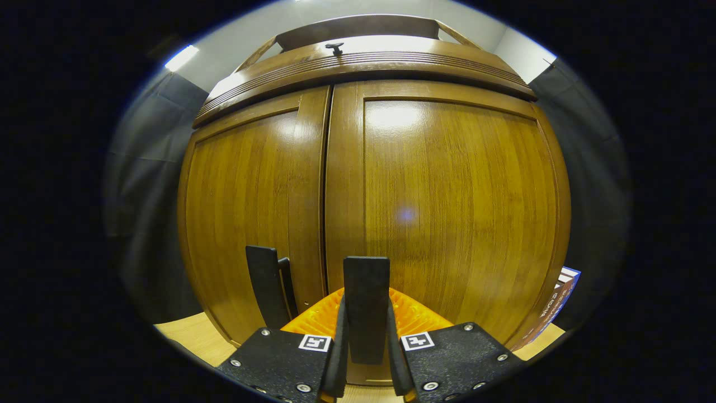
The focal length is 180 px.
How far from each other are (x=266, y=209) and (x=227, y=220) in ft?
0.226

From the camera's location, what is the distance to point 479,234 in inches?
4.98

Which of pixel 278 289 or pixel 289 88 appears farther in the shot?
pixel 289 88

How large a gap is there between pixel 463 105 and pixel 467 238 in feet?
0.487

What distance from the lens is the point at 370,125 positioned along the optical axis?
149 millimetres

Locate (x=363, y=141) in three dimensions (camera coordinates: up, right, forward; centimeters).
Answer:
(6.5, 0.3, 14.9)

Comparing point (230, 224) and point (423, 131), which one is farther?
point (230, 224)

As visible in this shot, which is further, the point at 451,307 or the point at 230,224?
the point at 230,224

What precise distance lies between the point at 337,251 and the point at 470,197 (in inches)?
4.94

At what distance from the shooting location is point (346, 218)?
0.487 feet

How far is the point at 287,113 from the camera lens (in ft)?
0.542

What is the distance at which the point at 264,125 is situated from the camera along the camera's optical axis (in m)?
0.170

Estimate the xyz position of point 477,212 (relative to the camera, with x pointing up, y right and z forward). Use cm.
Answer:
(-0.6, 9.9, 12.8)

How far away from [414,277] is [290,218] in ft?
0.418

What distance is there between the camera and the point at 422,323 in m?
0.076

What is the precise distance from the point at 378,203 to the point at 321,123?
0.345ft

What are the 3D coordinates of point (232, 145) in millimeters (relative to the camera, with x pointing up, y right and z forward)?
(90, -168, 177)

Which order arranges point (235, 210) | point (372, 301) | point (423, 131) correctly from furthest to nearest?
point (235, 210), point (423, 131), point (372, 301)

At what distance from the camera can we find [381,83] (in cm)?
14.7

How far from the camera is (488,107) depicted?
12.5 centimetres

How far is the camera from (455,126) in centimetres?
13.3

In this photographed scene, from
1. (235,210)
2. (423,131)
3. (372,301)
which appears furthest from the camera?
(235,210)

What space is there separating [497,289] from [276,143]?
0.286m
